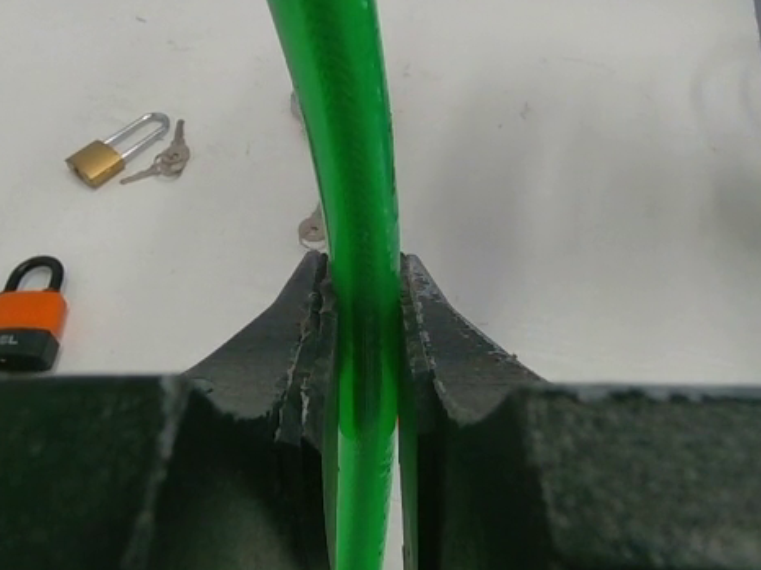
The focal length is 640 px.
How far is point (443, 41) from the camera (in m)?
0.508
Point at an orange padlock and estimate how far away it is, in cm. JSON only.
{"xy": [17, 333], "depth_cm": 33.0}
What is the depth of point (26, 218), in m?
0.410
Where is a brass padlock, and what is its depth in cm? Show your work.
Position in the image: (97, 162)
Edge pixels: (78, 175), (167, 116)
Apparent size = √((167 − 78)² + (175 − 116)²) = 107 px
Actual size ≈ 7.5 cm
Distance from the camera = focal length × actual size ÷ apparent size = 640 × 7.5 ÷ 107 = 44.9 cm
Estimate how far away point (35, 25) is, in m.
0.546
